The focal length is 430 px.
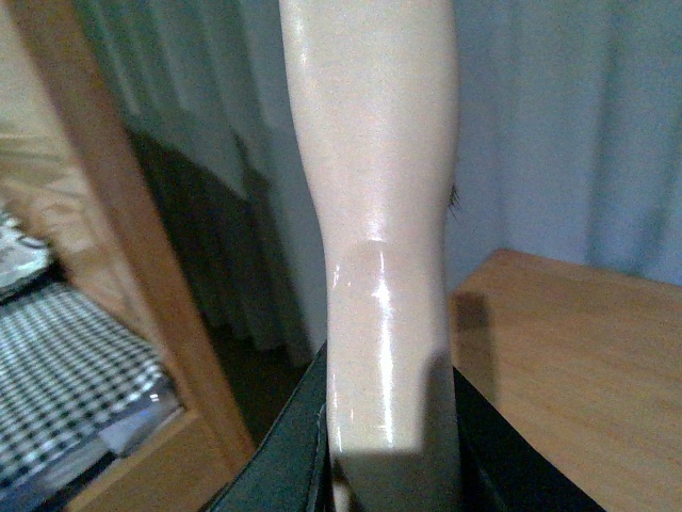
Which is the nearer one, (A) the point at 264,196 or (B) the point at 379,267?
(B) the point at 379,267

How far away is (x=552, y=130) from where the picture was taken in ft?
1.892

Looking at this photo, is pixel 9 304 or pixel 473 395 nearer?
pixel 473 395

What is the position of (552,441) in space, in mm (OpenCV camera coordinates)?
(211, 180, 420)

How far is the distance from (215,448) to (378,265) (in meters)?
0.586

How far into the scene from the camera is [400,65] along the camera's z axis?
0.082m

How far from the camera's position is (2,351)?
2.403 feet

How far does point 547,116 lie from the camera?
1.878 ft

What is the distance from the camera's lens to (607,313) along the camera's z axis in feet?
1.829

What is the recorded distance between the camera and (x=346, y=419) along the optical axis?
7.1cm

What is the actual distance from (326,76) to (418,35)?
0.064ft

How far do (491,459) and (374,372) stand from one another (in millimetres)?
22

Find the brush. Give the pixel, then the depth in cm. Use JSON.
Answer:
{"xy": [373, 160], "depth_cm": 8.1}

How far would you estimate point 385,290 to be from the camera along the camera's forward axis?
0.075m

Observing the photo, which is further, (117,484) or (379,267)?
(117,484)

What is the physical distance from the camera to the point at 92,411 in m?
0.558

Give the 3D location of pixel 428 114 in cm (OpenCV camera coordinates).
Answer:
(1.7, -2.8, 8.2)

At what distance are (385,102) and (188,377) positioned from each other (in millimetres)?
526
